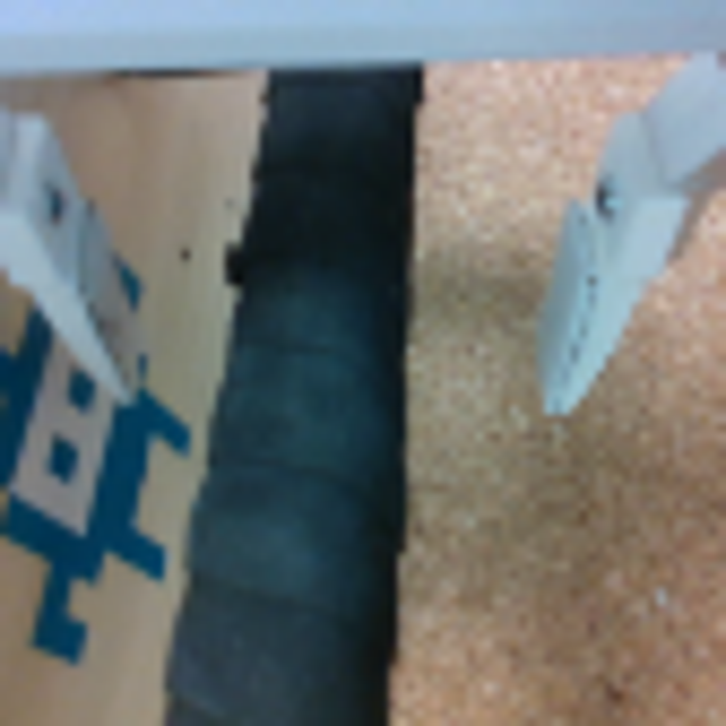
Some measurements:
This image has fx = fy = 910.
- camera distance: the point at (453, 116) less than the point at (151, 151)? (yes/no)
= No.
- The point at (695, 609) closer than 10 centimetres to the lens? (yes/no)
= No.
- Tell me how far into the scene the point at (643, 704) sits, measured from the camera. (Unit: cm) Just the number.
= 24.0
